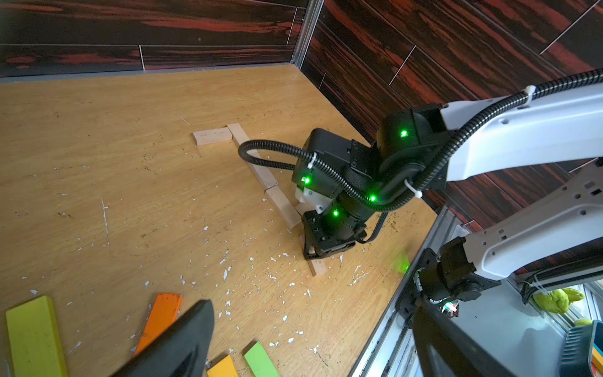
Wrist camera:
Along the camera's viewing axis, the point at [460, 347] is 7 centimeters out.
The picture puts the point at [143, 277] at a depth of 29 centimeters.
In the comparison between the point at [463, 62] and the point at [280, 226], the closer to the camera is the point at [280, 226].
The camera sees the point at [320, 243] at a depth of 31 centimeters.
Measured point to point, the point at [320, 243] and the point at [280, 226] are 13 centimeters apart.
